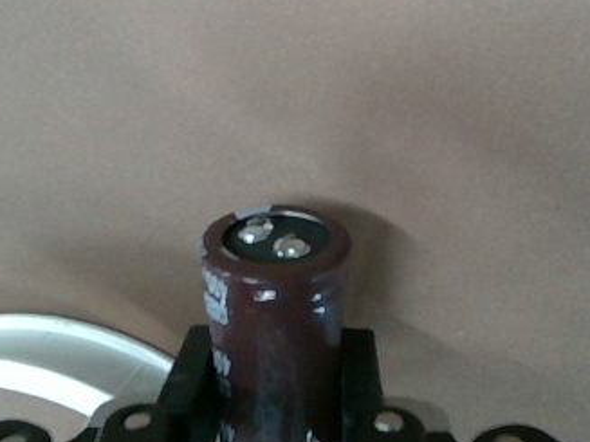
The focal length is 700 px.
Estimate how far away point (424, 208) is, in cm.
15.8
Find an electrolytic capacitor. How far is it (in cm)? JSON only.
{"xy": [273, 365], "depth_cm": 12.9}
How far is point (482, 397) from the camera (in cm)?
16.6
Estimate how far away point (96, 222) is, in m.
0.178
